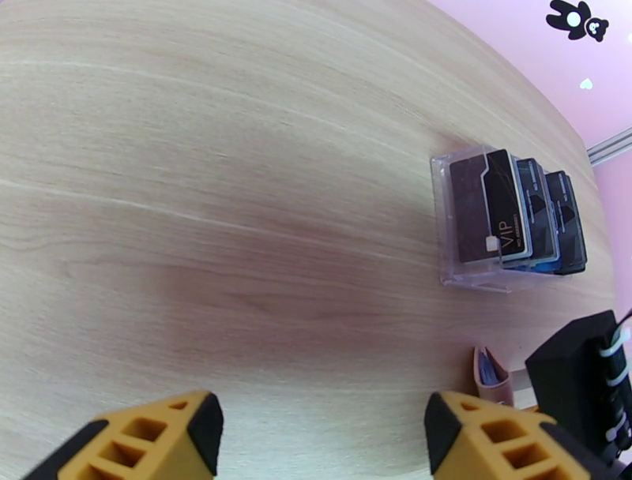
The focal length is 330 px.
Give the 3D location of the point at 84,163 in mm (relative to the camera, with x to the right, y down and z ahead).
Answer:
(-132, -47, 147)

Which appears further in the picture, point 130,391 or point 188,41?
point 188,41

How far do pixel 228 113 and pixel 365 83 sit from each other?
0.409 feet

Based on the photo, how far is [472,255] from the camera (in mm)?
228

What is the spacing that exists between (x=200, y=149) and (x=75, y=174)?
0.08 metres

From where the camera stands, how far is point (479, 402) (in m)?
0.08

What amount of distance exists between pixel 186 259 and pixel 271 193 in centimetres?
6.2

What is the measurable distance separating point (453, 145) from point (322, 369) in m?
0.23

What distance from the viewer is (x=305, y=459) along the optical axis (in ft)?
0.52

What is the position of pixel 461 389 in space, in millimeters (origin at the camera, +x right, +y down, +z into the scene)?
(110, 109, 219)

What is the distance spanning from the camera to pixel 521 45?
0.41 meters

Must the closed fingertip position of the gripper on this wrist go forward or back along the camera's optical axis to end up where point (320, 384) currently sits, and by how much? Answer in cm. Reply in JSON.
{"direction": "forward", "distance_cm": 8.6}

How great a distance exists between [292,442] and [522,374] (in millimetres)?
232

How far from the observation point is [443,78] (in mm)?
313

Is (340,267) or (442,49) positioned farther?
(442,49)

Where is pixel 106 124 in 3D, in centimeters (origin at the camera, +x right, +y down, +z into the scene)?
(-12.7, -7.3, 15.6)

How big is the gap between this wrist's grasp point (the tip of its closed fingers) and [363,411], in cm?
10.8

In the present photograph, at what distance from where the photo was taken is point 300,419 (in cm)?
16.6

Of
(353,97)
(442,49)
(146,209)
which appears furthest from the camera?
(442,49)

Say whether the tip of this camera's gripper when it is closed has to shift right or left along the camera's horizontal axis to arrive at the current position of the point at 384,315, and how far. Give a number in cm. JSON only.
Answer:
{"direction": "right", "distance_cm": 3.9}

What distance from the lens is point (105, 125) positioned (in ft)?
0.51

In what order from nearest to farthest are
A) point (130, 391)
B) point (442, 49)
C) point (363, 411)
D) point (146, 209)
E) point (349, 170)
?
1. point (130, 391)
2. point (146, 209)
3. point (363, 411)
4. point (349, 170)
5. point (442, 49)

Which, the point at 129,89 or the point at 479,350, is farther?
the point at 479,350

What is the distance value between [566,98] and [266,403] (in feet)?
2.48

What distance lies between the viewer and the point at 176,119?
0.18 meters

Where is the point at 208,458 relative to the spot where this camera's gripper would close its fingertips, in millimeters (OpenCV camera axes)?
(-36, 16, -9)

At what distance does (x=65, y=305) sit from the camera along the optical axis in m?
0.13
